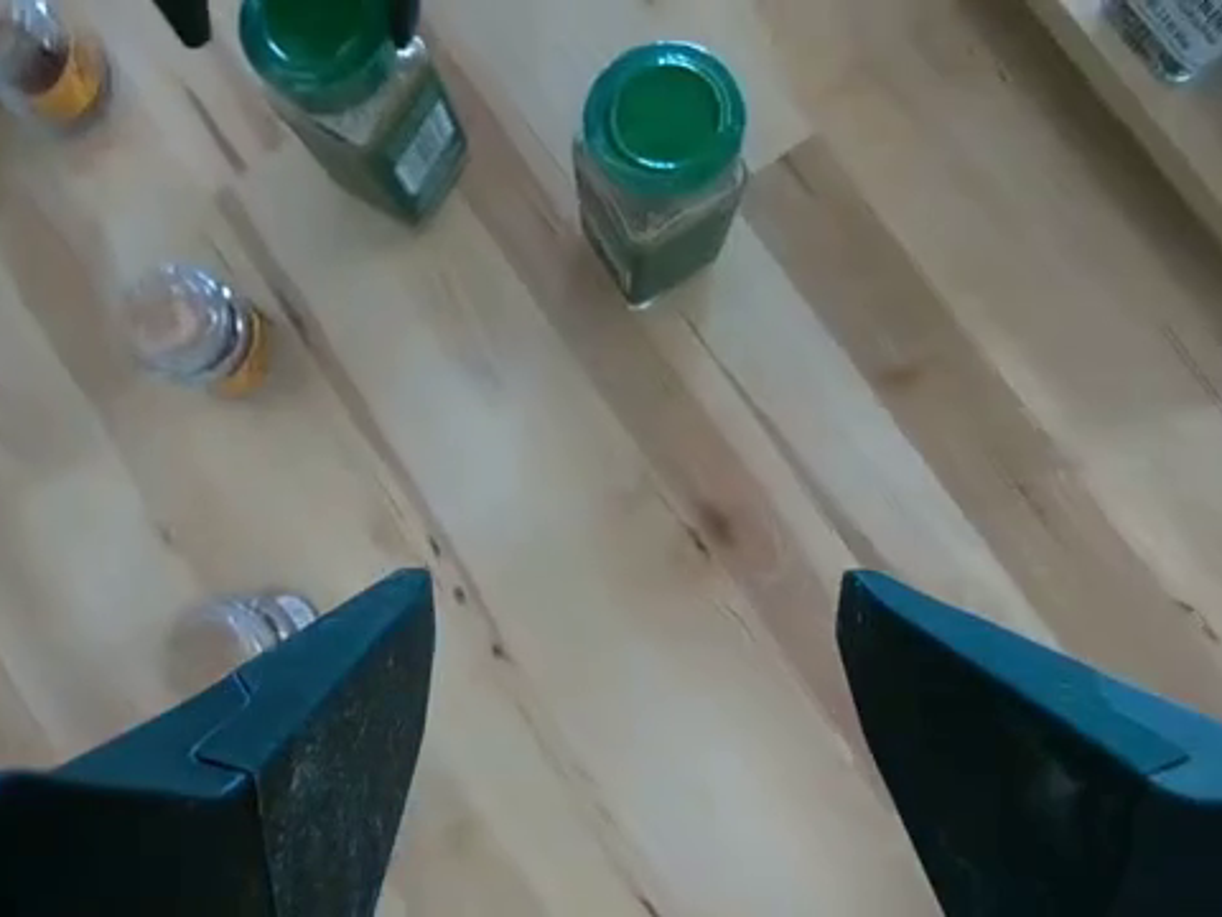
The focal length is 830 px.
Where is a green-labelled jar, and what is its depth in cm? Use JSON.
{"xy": [334, 52], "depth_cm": 23.1}
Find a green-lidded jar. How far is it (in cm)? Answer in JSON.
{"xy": [663, 115], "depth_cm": 22.5}
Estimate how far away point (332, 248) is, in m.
0.34
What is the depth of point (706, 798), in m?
0.32
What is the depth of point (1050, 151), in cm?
32.4
